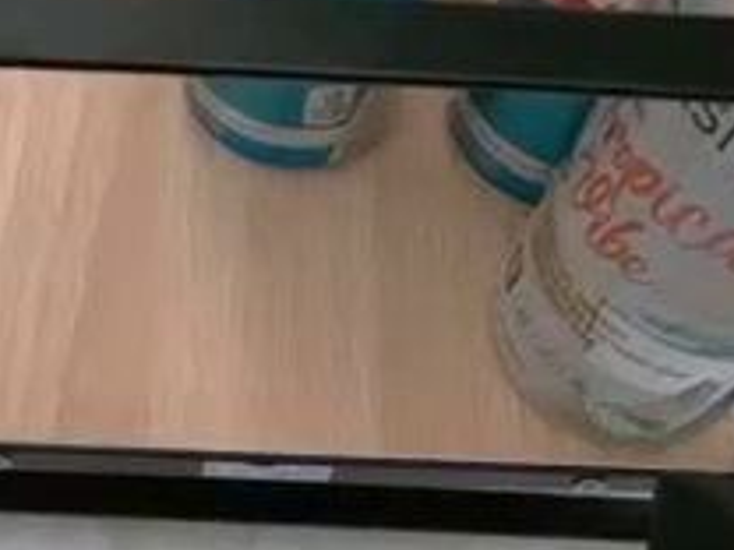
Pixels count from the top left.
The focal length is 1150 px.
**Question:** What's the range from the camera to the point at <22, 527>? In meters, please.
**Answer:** 0.270 meters

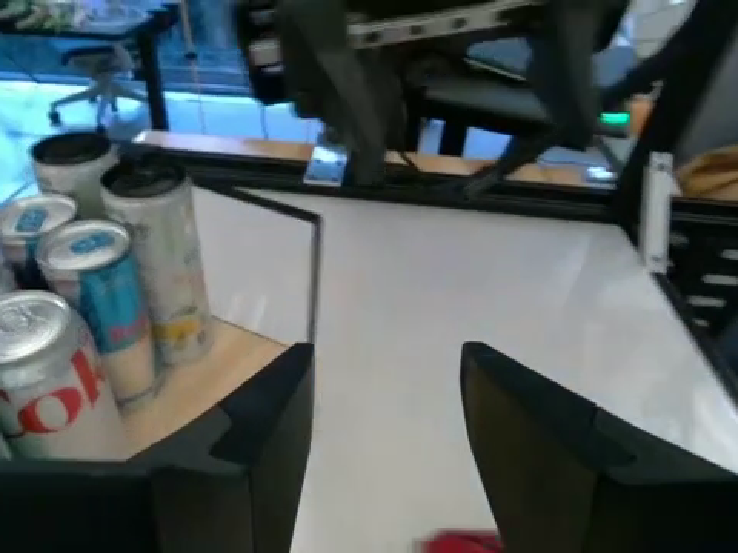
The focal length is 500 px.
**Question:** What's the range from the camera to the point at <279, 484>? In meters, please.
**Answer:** 0.071 meters

